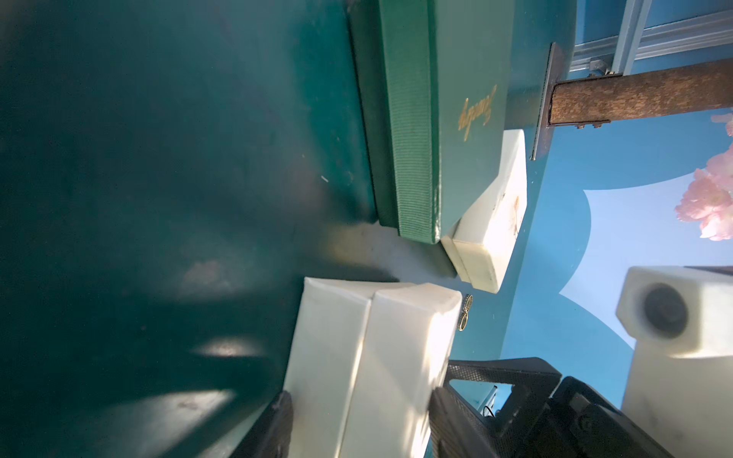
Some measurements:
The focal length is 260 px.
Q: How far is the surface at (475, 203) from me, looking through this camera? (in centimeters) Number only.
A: 17
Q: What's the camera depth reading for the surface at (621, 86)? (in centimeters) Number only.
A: 34
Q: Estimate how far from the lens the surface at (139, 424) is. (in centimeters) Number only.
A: 7
